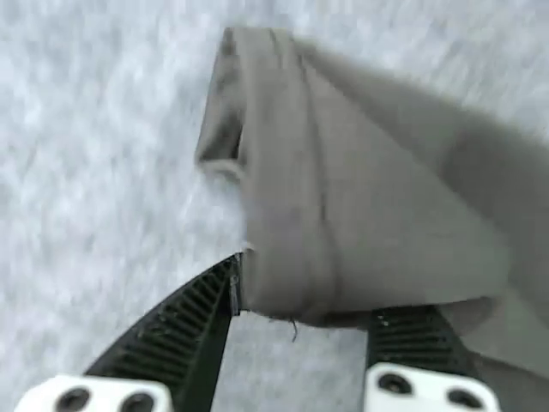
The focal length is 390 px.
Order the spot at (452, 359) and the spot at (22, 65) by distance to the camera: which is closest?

The spot at (452, 359).

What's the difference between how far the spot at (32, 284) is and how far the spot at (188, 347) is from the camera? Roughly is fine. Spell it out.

Six centimetres.

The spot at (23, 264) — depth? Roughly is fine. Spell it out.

Fourteen centimetres.

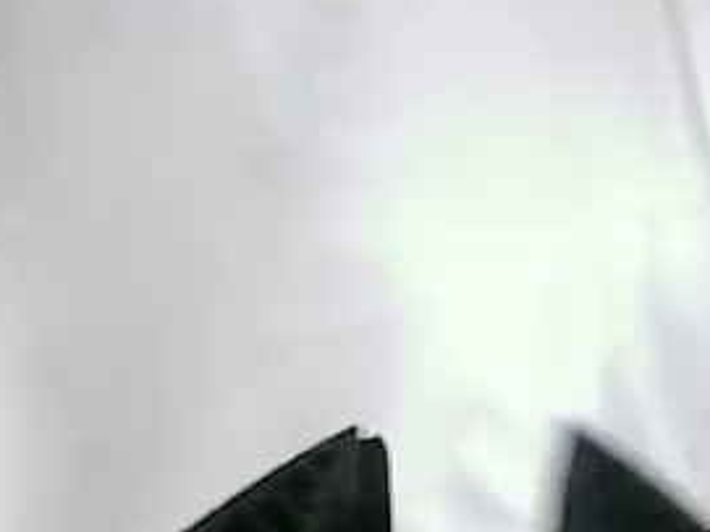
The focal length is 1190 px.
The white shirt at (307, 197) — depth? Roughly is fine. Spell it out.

Twenty centimetres.

